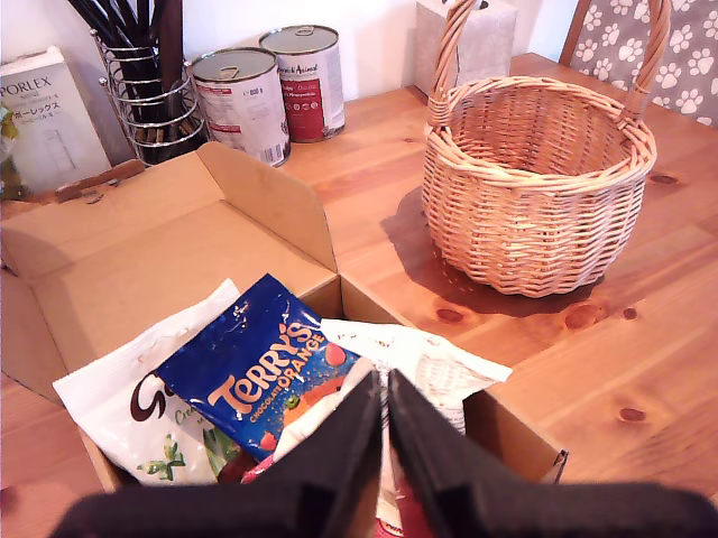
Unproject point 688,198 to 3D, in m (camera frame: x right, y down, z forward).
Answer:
(0.403, -0.096, 0.639)

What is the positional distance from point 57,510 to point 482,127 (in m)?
0.499

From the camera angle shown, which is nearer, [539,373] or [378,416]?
[378,416]

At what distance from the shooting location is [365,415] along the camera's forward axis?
10.4 centimetres

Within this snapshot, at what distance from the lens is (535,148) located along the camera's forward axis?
0.537 meters

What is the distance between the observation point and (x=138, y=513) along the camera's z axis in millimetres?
55

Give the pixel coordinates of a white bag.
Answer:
(135, 410)

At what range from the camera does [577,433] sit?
382 millimetres

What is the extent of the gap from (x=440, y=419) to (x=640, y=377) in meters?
0.386

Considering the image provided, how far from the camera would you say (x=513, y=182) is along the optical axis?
0.376 metres

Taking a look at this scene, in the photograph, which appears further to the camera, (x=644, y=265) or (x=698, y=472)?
(x=644, y=265)

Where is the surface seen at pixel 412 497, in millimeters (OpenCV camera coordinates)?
(8, 41, 95)

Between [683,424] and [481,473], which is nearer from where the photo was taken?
[481,473]

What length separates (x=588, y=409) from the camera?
15.67 inches

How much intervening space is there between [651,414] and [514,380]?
102 mm

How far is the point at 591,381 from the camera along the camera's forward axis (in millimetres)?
420

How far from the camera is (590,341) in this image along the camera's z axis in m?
0.456

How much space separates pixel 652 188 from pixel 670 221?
0.079 meters

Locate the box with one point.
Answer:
(146, 270)
